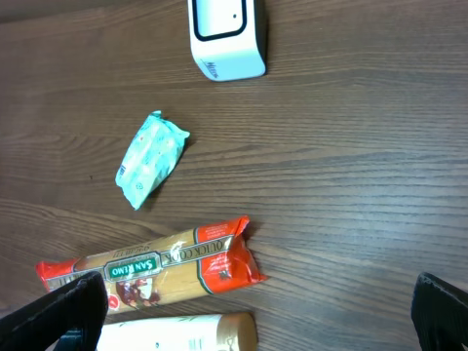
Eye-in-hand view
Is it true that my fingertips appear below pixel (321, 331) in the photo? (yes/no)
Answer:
no
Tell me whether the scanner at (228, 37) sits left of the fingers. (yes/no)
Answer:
yes
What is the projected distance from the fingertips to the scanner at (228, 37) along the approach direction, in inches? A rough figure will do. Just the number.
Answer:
13
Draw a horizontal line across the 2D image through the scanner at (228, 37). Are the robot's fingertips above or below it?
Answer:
below
